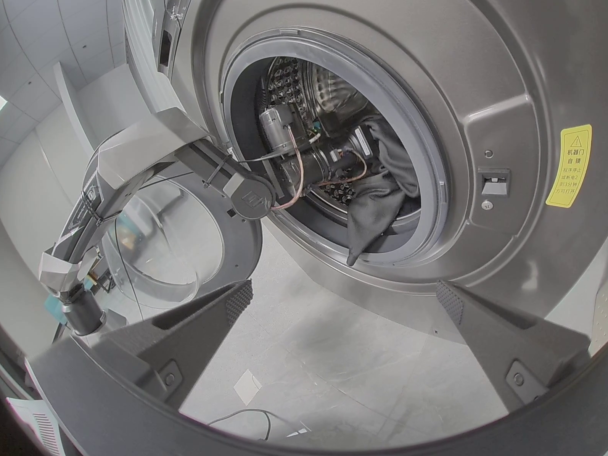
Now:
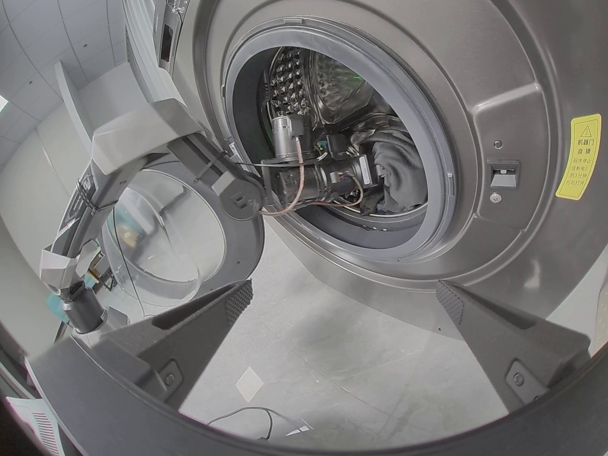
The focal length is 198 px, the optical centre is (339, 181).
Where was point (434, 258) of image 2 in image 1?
[429, 262]
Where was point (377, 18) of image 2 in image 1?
[369, 30]
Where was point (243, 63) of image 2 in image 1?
[241, 71]
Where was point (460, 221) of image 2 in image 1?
[453, 227]
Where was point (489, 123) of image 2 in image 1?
[480, 133]
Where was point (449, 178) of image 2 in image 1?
[441, 186]
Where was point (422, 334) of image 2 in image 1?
[419, 337]
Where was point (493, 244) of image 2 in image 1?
[485, 250]
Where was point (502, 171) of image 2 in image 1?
[493, 180]
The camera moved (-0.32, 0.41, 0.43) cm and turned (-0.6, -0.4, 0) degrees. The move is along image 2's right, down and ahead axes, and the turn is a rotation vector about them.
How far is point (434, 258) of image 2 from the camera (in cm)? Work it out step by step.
In image 1: (429, 262)
Lens distortion: too large to triangulate
Estimated depth ≈ 20.8 cm
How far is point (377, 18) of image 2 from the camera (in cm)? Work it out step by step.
In image 1: (369, 30)
Lens distortion: too large to triangulate
Estimated depth ≈ 9.6 cm
